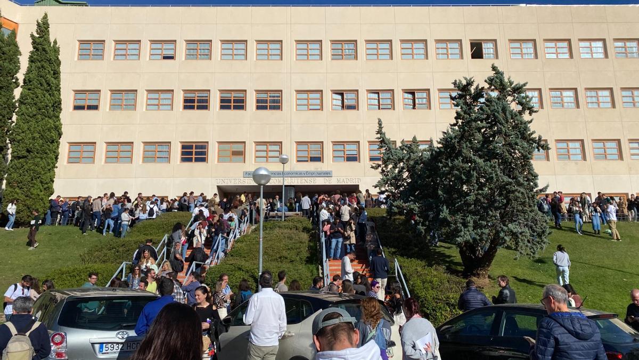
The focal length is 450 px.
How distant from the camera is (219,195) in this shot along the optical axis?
106 ft

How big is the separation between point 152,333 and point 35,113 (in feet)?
98.6

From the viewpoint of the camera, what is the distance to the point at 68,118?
32.4m

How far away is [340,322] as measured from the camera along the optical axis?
128 inches

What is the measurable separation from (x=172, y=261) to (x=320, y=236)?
258 inches

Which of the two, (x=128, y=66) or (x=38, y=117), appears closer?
(x=38, y=117)

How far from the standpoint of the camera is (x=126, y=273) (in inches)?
631

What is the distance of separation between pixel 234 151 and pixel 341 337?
99.6 ft

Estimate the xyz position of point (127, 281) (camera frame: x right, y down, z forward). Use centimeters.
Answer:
(-512, 271, 1210)

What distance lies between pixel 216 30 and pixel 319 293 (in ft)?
100.0

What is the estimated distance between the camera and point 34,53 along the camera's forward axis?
92.9 ft

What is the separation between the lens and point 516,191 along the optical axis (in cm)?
1555

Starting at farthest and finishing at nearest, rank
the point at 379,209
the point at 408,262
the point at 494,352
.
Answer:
1. the point at 379,209
2. the point at 408,262
3. the point at 494,352

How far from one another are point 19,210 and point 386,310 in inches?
1012

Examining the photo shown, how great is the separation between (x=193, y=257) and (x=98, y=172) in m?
20.5

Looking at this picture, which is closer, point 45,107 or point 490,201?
point 490,201

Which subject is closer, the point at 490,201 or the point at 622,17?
the point at 490,201

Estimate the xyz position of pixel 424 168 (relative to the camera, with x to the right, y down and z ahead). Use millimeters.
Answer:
(4198, -470, 18203)

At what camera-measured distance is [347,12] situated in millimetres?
34500

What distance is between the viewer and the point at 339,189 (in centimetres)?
3250

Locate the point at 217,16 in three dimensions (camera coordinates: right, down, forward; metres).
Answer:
(-7.70, -12.35, 34.28)

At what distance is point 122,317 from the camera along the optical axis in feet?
21.5

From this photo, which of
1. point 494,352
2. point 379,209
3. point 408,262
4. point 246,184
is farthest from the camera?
point 246,184
